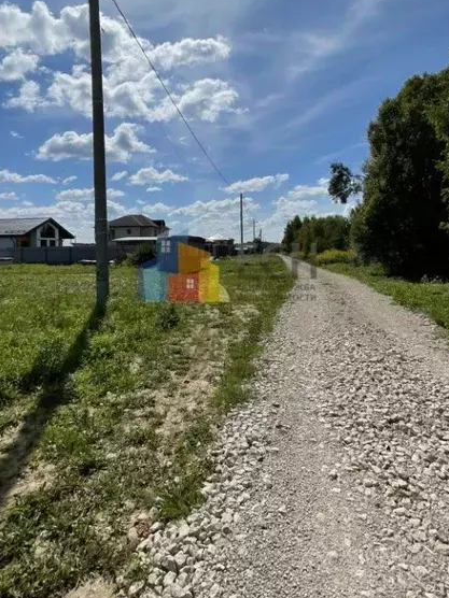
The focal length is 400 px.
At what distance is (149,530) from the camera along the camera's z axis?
247cm

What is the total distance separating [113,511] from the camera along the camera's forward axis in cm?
263

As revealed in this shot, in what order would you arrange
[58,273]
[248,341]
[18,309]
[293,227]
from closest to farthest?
[248,341]
[18,309]
[58,273]
[293,227]

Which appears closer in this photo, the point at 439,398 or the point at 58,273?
the point at 439,398

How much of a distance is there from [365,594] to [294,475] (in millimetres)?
1003

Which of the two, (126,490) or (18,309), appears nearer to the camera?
(126,490)

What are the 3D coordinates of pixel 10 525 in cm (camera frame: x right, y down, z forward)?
(-128, 134, 251)

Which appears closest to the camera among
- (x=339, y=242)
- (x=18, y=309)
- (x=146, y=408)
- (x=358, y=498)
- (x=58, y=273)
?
(x=358, y=498)

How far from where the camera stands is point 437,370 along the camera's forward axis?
5.01 meters

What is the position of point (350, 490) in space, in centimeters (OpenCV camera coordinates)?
(83, 126, 275)

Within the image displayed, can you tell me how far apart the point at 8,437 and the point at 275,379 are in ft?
9.39

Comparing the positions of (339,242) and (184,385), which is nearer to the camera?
(184,385)

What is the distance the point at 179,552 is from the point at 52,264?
3410cm

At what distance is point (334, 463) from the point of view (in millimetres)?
3098

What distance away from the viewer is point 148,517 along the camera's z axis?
2582 millimetres

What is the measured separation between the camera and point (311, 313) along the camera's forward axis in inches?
358

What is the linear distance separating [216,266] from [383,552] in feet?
76.9

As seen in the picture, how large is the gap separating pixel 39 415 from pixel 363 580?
3.09 meters

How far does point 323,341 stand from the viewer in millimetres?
6596

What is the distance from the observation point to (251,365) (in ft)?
17.8

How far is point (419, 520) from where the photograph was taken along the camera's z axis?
2.46 m

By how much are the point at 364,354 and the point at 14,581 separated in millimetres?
4766

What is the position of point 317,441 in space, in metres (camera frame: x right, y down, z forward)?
(0.77, 1.17, 3.43)
